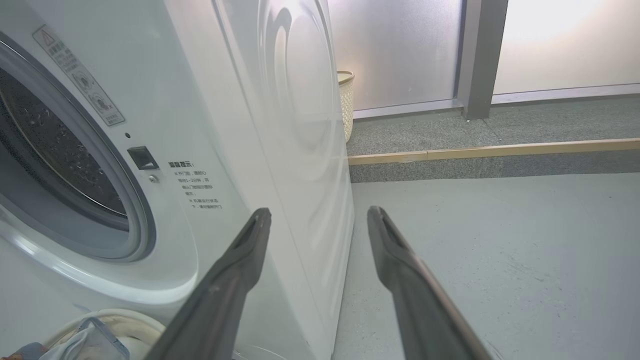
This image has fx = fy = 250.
how far away is the darker grey raised strip at pixel [499, 120] from the camera in this shot
In cm, please.
Answer:
93.4 centimetres
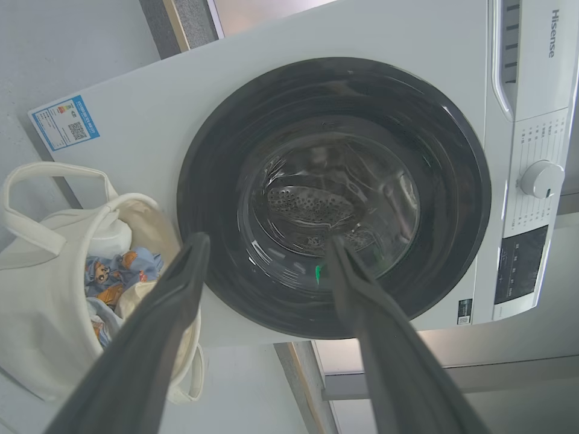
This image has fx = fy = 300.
how far away is the control knob at pixel [539, 178] from the camera in this shot
In cm, please.
Answer:
46.1 centimetres
